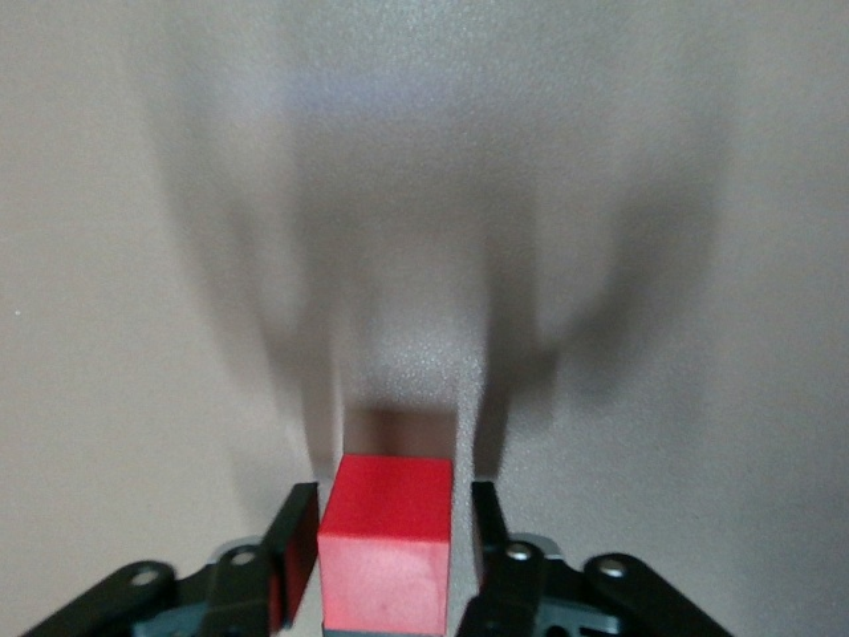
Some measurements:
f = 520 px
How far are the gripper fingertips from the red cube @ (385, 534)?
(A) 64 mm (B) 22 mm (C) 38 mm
(C) 38 mm
